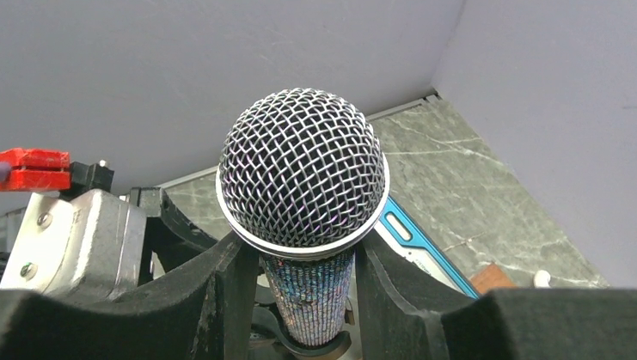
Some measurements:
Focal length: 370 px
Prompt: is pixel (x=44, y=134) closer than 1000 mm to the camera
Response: Yes.

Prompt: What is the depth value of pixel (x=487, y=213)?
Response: About 61.2 cm.

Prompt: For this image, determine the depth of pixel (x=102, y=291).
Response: About 13.2 cm.

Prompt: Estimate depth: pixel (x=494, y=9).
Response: About 59.5 cm.

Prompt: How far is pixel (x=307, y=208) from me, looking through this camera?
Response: About 10.1 cm.

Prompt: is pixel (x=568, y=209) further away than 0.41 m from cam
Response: Yes.

